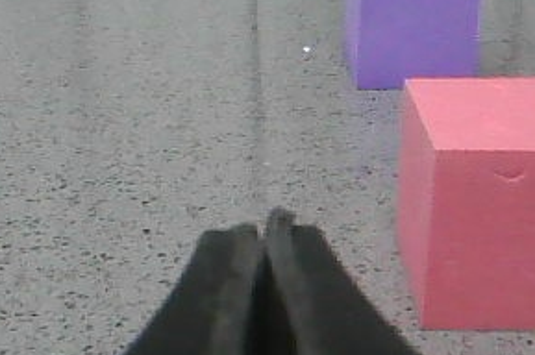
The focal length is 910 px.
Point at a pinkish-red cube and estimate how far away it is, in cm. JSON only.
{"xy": [522, 172], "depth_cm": 25.7}
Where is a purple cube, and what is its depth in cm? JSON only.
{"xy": [411, 2], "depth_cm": 45.1}
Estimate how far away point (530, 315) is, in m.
0.273
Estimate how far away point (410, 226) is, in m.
0.299
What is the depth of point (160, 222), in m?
0.337
